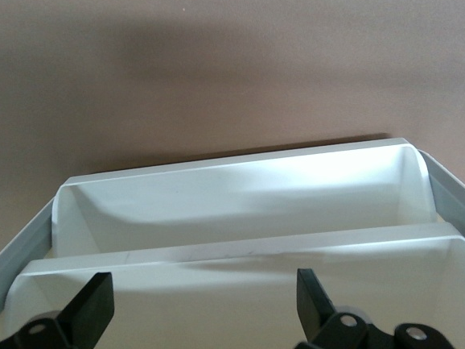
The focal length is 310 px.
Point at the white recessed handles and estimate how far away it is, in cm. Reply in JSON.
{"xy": [240, 196], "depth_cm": 22.9}
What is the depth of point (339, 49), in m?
0.198
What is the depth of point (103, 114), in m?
0.229
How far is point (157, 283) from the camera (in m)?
0.177
